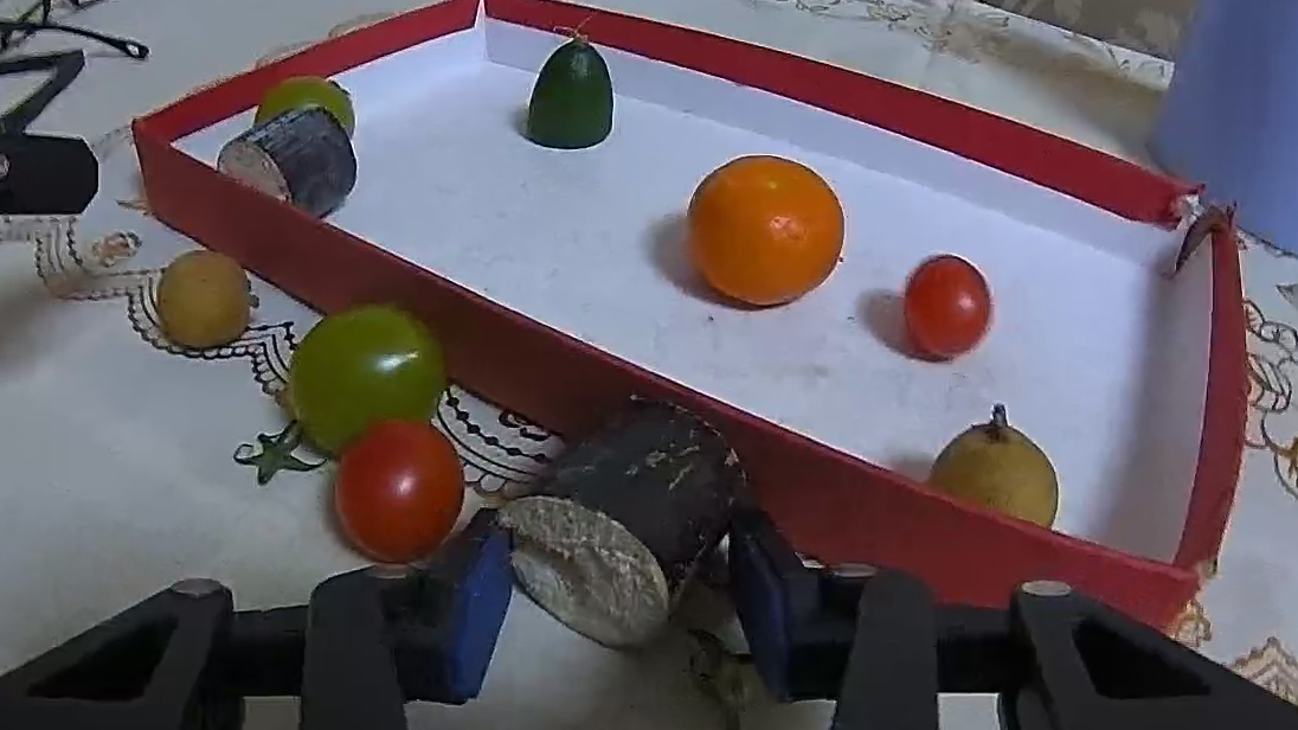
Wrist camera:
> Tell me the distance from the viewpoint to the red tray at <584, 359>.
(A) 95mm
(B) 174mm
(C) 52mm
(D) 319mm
B
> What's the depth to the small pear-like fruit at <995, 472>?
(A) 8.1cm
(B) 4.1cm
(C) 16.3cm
C
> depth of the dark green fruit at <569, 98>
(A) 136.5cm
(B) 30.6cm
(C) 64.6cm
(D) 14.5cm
B
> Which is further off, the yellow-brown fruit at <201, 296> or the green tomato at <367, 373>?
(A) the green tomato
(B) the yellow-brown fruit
B
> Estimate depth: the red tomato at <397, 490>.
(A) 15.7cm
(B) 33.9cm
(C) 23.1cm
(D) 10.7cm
A
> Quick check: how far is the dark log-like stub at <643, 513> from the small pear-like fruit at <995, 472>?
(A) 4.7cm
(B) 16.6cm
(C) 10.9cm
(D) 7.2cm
D
